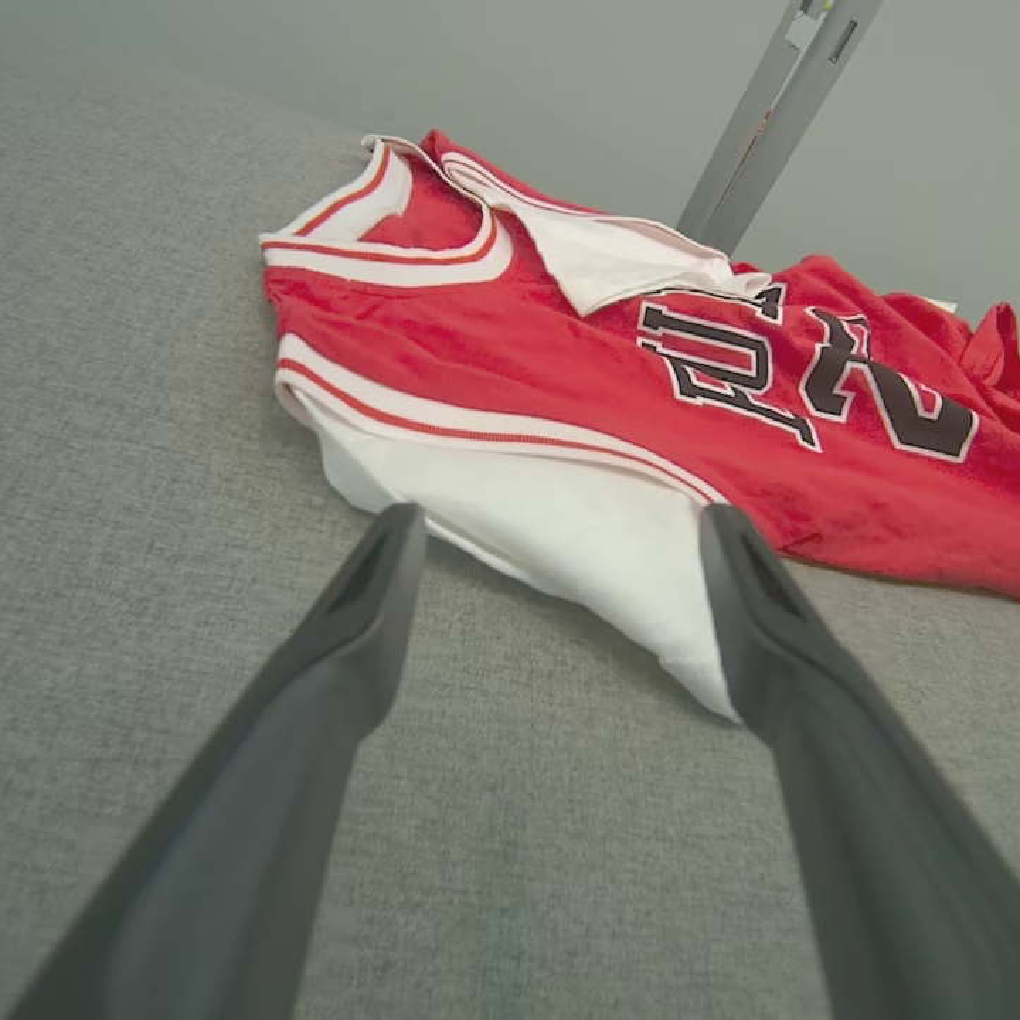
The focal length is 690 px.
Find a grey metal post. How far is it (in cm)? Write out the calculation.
Location: (781, 123)
Edge pixels: (744, 94), (806, 131)
Span in pixels = √((806 - 744)² + (131 - 94)²) = 72 px
Actual span ≈ 7.1 cm
Distance from the camera = focal length · actual span / span in pixels = 690 · 7.1 / 72 = 68.0 cm
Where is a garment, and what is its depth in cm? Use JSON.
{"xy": [590, 411], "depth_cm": 23.2}
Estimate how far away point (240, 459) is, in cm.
18.2
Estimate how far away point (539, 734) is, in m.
0.162
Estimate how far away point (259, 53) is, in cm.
60.1
